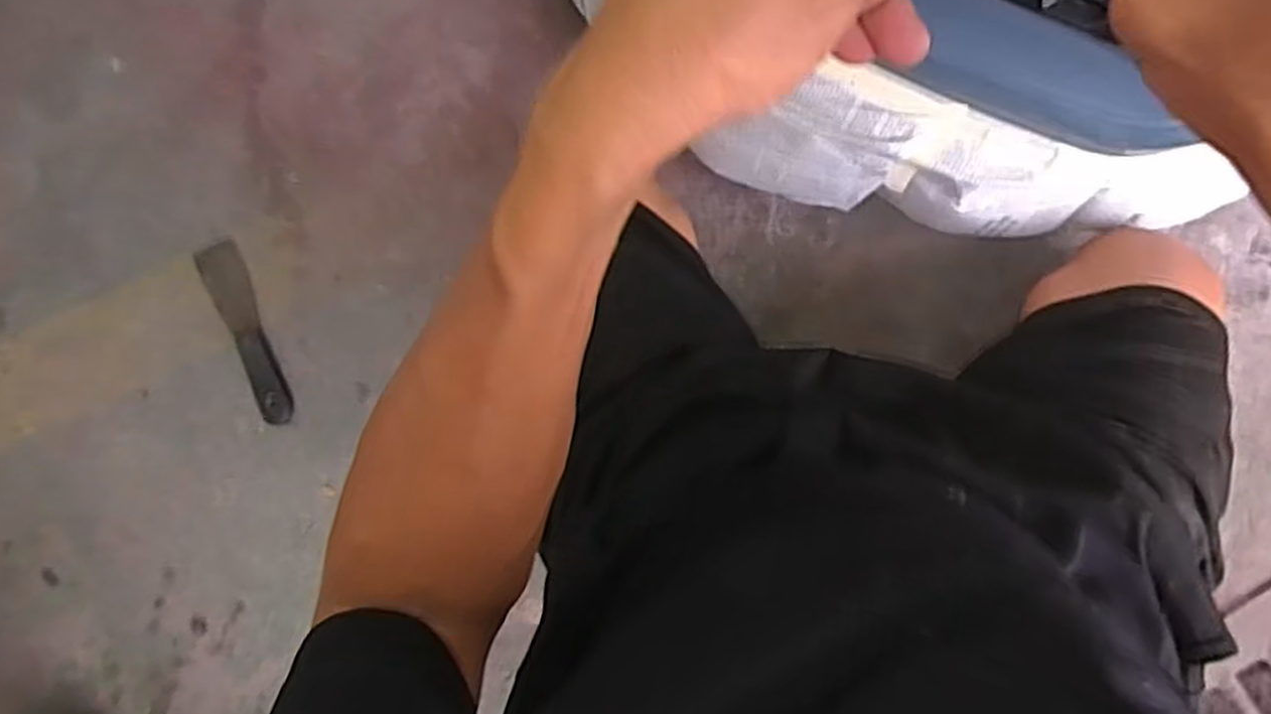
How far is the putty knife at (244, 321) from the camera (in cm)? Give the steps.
Edges: (210, 244), (290, 422)
True size across the line of sight ≈ 20.1 cm
Size in pixels = sqrt((290 - 210)^2 + (422 - 244)^2) = 195 px
Focal length ≈ 800 px
Depth = focal length * true size / size in pixels = 800 * 20.1 / 195 = 82.5 cm
